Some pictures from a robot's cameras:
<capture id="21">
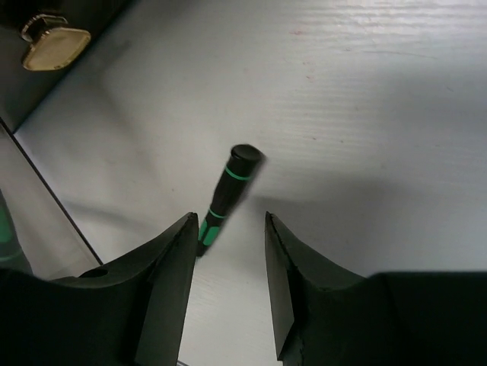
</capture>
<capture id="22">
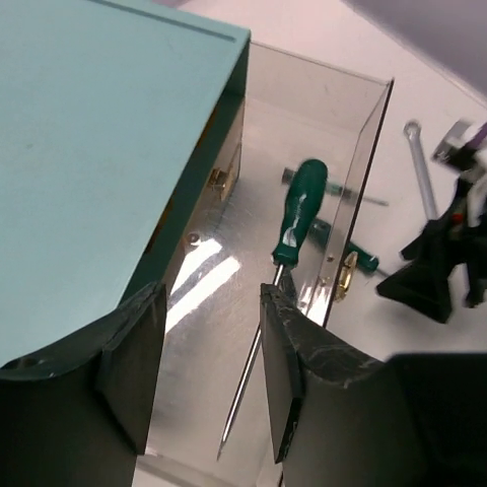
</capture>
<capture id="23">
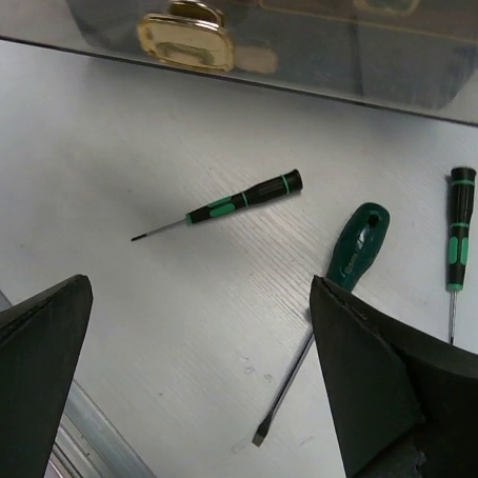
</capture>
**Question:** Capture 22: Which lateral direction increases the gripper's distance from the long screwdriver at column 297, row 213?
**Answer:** Left.

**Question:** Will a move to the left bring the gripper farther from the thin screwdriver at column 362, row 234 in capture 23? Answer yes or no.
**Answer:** Yes.

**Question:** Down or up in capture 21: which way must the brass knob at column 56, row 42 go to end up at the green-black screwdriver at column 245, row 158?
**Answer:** Down.

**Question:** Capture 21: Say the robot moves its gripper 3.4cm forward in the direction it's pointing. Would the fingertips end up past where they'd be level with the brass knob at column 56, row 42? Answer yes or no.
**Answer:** No.

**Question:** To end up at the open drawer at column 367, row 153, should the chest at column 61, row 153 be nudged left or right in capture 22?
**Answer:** Right.

